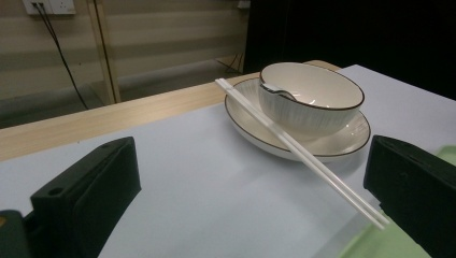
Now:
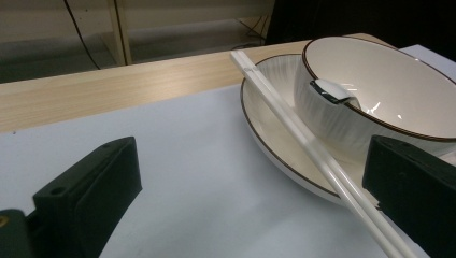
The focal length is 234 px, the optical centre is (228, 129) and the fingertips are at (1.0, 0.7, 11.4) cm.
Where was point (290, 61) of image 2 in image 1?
[257, 82]
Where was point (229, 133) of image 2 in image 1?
[221, 132]
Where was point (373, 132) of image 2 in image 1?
[301, 110]
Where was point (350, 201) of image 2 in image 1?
[296, 153]
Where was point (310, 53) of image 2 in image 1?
[265, 72]
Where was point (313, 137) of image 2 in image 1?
[272, 122]
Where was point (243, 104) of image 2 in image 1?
[229, 113]
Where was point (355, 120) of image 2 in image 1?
[290, 105]
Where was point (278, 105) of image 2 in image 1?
[249, 107]
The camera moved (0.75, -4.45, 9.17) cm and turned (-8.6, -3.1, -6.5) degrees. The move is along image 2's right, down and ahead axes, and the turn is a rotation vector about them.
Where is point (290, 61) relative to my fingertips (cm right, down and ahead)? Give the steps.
In image 1: (257, 82)
Lens distortion: small, but there's too little parallax to triangulate reliably
Depth by eye ≈ 24.9 cm
Right of the camera = (x - centre x) · depth / focal length = (290 - 228) · 24.9 / 234 = 6.6 cm
Down from the camera = (y - centre y) · depth / focal length = (61 - 129) · 24.9 / 234 = -7.2 cm
Offset = (right, down, depth) - fingertips = (6.6, -7.2, 24.9) - (1.0, 0.7, 11.4) = (5.6, -7.9, 13.5) cm
Between the fingers? no
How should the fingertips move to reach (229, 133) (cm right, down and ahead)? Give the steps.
In image 1: (221, 132)
Lens distortion: small
Corrected for the turn = (221, 132) rotated by (8.6, 3.1, 6.5) degrees = (235, 97)
Shift in y = 97 - 133 = -36 px
Pixels from centre = 97 - 129 = -32 px
Depth = (focal length · move down - pixels from centre · move ahead) / shift = (234 · (-4.45) - (-32) · 9.17) / (-36) = (-1041.3 - (-293.44)) / (-36) = -747.86 / (-36) = 20.8 cm
Right of the camera = (x - centre x) · depth / focal length = (229 - 228) · 20.8 / 234 = 0.1 cm
Down from the camera = (y - centre y) · depth / focal length = (133 - 129) · 20.8 / 234 = 0.4 cm
Offset = (right, down, depth) - fingertips = (0.1, 0.4, 20.8) - (1.0, 0.7, 11.4) = (-0.9, -0.3, 9.4) cm
Between the fingers? no
